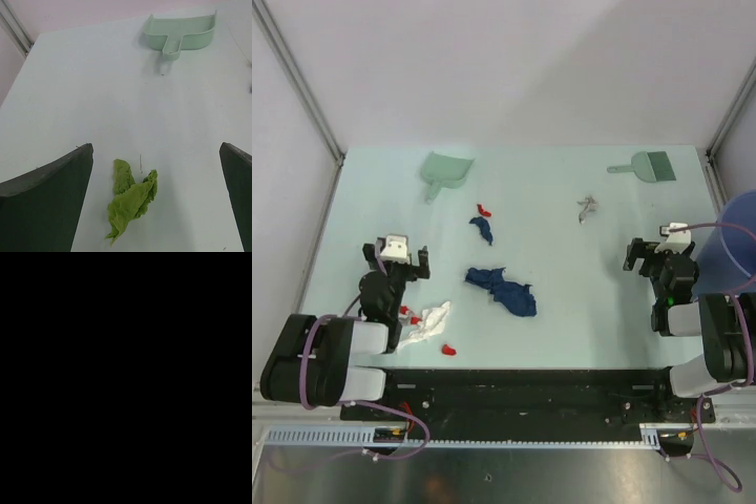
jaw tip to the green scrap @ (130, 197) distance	8 cm
